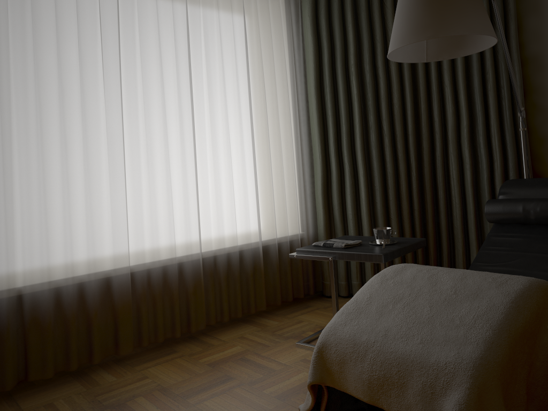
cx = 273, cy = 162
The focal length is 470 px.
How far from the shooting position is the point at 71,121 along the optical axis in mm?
2419

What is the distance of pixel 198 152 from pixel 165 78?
481mm

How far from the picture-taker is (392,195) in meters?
3.37

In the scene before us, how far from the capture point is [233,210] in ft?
9.82

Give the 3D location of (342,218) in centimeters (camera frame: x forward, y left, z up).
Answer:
(341, -49, -40)

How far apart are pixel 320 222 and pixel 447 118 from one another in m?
1.19

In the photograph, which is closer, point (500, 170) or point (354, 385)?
point (354, 385)

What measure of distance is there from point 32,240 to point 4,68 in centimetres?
82

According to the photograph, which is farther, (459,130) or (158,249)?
(459,130)

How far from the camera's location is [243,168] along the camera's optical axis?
3065 mm

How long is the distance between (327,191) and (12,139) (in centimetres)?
207

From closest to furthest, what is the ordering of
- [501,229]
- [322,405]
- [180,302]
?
[322,405] < [501,229] < [180,302]

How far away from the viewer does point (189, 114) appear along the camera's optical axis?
285cm

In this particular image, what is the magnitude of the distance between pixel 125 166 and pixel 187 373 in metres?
1.12

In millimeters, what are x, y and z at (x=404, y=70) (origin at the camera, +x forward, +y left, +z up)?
(3410, -944, 664)

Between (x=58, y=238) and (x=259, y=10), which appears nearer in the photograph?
(x=58, y=238)

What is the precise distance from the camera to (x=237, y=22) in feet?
10.4

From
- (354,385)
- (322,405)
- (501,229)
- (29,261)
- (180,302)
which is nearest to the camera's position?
(354,385)

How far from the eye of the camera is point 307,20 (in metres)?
3.44

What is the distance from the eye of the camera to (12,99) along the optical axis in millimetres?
2259

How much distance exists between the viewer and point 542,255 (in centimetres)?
226

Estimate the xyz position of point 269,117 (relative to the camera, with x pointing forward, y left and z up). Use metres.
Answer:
(3.30, 0.03, 0.32)

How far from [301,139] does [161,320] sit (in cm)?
155
